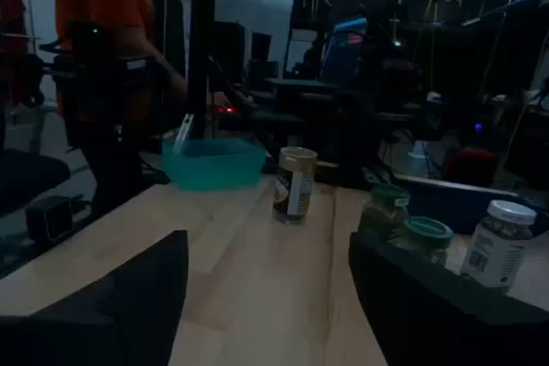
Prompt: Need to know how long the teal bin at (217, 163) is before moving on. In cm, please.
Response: 19.7 cm

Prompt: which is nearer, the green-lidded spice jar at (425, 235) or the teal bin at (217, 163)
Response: the green-lidded spice jar

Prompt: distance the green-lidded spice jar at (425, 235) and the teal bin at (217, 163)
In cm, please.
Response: 40.2 cm

